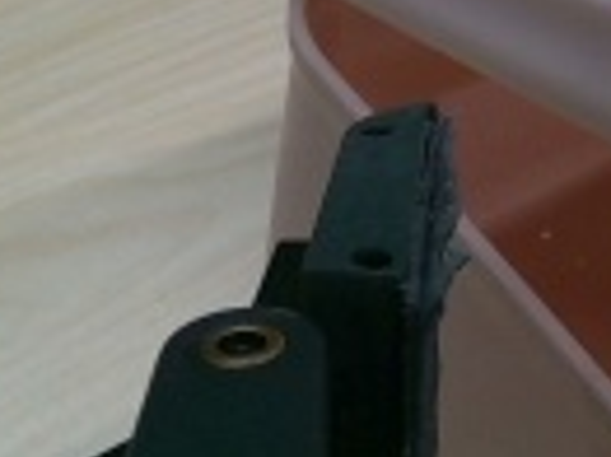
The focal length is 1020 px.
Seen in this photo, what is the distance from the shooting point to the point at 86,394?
26.8 centimetres

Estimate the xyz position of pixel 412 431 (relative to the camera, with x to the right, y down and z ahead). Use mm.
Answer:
(8, 15, 79)

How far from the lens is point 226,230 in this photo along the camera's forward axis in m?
0.302

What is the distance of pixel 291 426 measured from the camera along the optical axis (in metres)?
0.064

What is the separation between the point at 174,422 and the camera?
66 mm

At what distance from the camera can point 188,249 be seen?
297mm

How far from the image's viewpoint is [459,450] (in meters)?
0.184

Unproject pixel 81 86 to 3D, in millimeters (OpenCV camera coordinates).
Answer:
(-68, -45, 329)

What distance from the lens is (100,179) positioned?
1.009ft

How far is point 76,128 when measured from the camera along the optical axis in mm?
318

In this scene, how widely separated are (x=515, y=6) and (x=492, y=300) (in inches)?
1.79

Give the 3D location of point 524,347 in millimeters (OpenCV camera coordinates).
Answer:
(33, 18, 150)

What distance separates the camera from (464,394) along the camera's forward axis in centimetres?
17.5
